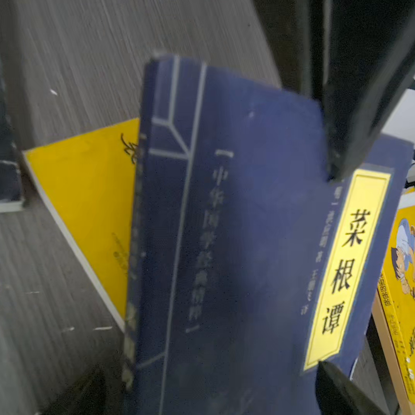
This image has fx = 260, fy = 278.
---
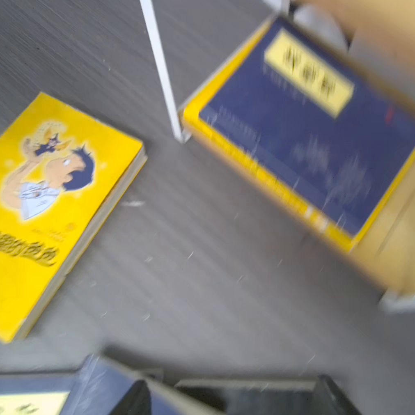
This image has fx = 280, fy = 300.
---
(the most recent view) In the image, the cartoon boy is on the left.
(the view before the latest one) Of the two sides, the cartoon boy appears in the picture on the right.
